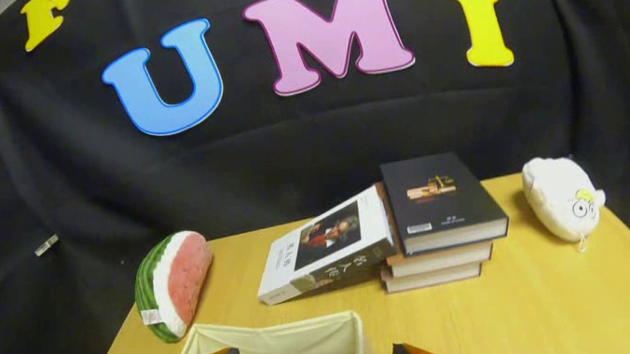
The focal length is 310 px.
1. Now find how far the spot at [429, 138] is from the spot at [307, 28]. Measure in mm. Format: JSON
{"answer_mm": 439}
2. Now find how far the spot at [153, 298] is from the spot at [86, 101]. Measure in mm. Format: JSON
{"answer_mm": 658}
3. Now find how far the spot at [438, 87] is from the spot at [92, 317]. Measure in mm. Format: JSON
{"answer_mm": 1330}
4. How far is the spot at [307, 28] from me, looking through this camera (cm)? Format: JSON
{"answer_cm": 65}
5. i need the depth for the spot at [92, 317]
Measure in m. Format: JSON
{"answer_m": 0.73}
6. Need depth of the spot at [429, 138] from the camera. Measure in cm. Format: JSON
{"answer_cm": 76}
